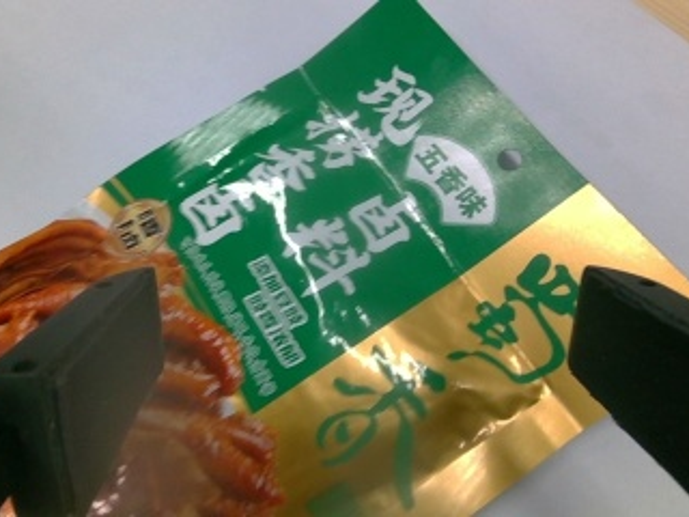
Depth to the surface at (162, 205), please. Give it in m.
0.164 m
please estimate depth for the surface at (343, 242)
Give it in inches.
6.3 in
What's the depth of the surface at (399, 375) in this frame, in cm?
14.6 cm
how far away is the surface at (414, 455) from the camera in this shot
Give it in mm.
141 mm
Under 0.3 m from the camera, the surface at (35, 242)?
Yes
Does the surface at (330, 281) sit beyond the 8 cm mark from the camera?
Yes
